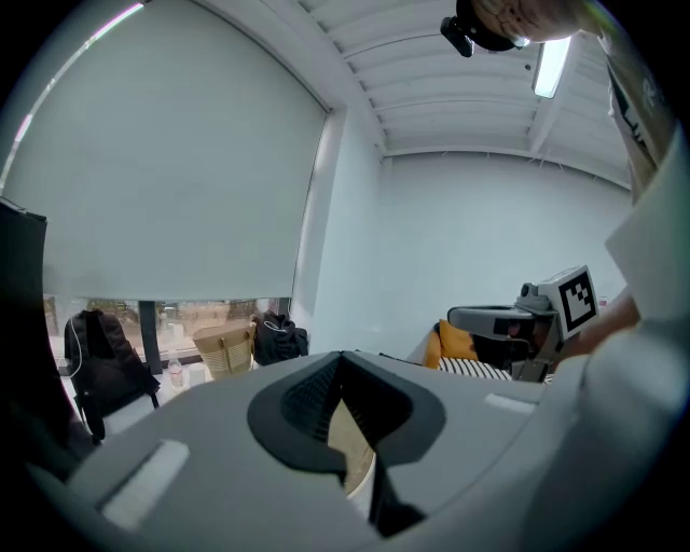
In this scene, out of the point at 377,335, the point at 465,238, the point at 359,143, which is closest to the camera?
the point at 359,143

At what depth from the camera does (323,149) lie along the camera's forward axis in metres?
1.206

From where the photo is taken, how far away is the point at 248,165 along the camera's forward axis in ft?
2.471

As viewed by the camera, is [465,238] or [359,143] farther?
[465,238]

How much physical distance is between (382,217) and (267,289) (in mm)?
1635

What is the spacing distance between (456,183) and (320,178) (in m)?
1.632

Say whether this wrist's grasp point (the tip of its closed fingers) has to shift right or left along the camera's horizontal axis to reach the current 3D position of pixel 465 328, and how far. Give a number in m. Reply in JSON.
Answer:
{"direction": "right", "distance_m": 0.142}

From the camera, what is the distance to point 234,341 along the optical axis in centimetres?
70.7

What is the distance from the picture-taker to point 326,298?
1236 millimetres

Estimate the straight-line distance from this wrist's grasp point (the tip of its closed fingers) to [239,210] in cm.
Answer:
96.8

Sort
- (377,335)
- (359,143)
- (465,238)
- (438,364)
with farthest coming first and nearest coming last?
1. (377,335)
2. (465,238)
3. (359,143)
4. (438,364)

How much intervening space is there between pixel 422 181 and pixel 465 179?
0.539 meters

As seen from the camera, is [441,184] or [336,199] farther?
[441,184]

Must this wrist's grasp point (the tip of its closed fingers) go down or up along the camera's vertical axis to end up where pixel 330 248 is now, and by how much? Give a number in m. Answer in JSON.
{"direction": "up", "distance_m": 0.246}

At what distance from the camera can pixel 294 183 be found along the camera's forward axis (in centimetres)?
108.2

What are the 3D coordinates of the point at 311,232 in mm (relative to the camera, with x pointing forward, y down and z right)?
(1194, -317, -245)

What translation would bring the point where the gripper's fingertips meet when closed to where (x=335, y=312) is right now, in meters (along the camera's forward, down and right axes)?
(1.270, 0.274, -0.075)

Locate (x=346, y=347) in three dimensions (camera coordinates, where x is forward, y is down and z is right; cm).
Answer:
(165.9, 78.9, 3.3)

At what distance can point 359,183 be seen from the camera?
1.475 metres

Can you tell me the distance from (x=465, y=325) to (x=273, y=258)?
3.499 feet

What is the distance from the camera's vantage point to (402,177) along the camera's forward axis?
6.261ft

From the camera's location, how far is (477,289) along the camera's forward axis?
146.5 cm

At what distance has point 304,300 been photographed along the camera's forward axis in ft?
3.880

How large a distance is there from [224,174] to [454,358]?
2.190 meters

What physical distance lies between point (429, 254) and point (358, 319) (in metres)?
1.103

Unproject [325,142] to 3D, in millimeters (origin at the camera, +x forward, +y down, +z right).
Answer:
(1209, -1165, -163)

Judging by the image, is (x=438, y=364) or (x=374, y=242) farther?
(x=374, y=242)
